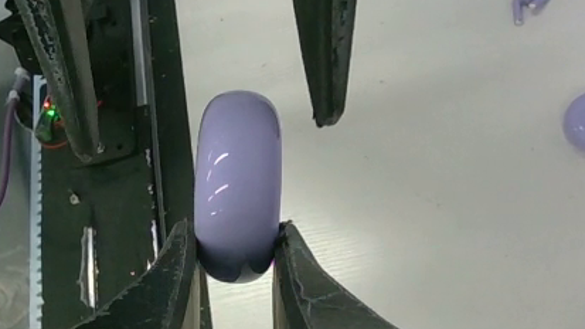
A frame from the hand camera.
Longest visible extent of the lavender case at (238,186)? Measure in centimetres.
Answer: 4
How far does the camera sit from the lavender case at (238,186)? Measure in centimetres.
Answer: 12
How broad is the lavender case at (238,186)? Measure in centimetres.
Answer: 2
